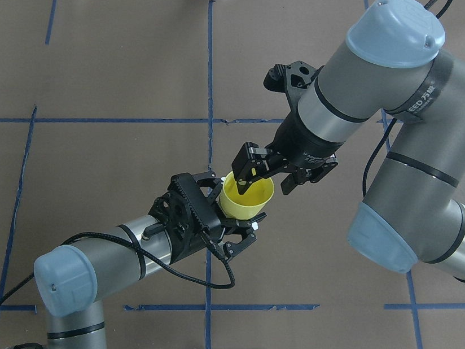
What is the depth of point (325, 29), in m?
0.99
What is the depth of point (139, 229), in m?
0.49
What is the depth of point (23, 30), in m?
0.98
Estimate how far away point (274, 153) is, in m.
0.52
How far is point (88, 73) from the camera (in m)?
0.94
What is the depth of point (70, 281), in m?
0.43
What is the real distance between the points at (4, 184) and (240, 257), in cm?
52.1
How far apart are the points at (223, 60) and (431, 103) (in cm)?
63.9
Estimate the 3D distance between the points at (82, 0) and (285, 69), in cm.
73.3
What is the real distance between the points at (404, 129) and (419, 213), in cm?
8.9
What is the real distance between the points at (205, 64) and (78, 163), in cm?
37.3
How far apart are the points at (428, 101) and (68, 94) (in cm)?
78.0
